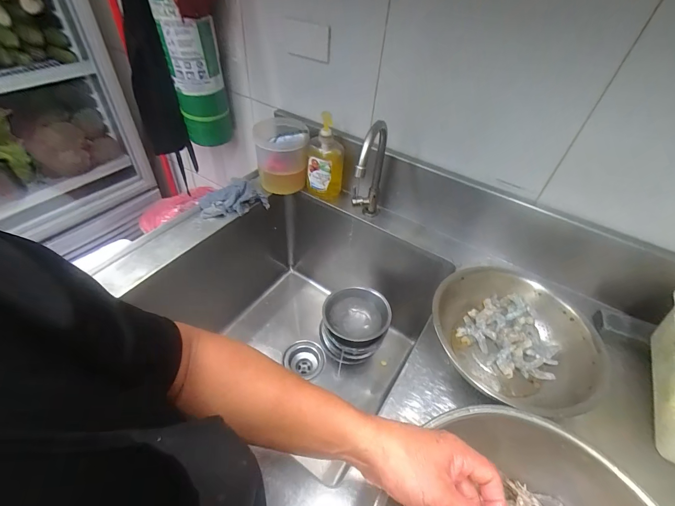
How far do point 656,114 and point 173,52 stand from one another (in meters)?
0.999

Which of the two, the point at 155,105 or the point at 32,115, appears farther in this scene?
the point at 32,115

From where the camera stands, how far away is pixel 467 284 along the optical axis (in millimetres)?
613

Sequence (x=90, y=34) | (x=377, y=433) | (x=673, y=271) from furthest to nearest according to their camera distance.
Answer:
(x=90, y=34) → (x=673, y=271) → (x=377, y=433)

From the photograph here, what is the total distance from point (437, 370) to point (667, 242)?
50.2 centimetres

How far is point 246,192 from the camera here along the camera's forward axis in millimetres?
803

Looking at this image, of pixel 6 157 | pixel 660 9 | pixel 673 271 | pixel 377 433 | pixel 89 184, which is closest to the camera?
pixel 377 433

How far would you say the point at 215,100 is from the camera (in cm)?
87.3

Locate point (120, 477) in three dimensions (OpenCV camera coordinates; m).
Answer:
(-0.176, 0.182, 0.261)

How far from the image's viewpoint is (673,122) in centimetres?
52.4

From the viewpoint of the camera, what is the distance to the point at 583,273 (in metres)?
0.696

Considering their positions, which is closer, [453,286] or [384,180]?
[453,286]

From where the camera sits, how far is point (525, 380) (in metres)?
0.546

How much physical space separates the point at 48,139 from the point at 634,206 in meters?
1.758

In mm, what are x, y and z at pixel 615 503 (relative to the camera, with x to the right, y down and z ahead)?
(316, 285, 365)

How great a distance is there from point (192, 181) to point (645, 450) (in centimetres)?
149.0

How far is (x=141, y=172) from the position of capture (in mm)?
1337

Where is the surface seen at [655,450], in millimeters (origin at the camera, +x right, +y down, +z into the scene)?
(488, 302, 491)

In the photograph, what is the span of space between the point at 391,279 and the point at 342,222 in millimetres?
225

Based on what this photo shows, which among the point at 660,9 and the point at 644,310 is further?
the point at 644,310

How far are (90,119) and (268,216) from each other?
2.772 ft

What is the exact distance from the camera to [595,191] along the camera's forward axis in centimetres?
61.8

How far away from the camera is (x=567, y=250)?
0.696 meters
